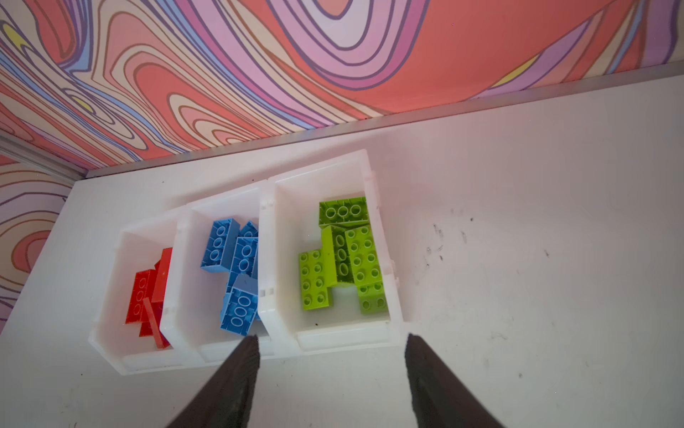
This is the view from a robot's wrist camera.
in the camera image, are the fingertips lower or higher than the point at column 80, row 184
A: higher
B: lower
B
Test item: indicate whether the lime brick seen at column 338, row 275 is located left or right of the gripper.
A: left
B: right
B
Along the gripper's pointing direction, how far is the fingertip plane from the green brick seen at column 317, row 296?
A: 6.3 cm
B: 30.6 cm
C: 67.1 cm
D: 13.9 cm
D
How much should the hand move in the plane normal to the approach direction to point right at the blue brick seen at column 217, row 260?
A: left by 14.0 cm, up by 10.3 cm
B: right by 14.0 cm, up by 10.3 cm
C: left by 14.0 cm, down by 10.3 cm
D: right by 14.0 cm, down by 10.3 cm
C
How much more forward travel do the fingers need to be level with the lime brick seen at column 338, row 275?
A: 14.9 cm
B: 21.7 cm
A
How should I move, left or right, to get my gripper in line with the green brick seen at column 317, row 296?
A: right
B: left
B
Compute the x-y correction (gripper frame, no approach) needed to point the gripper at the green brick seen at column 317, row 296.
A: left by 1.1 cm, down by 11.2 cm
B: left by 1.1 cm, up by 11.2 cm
A
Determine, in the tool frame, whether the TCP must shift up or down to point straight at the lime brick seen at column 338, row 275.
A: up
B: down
B
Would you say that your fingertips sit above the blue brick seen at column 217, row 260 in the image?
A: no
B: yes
A
